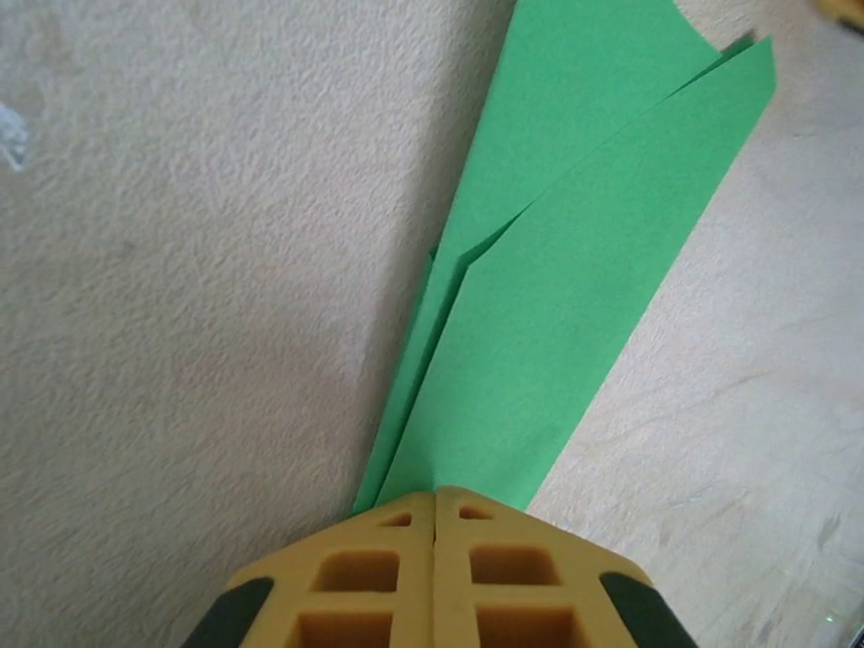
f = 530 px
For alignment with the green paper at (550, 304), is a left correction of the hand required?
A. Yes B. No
B
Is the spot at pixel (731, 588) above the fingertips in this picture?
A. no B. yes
A
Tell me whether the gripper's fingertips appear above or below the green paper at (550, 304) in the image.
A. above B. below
B
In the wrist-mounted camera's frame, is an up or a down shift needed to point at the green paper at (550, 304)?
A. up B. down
A
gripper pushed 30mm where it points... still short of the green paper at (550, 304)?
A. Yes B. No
B
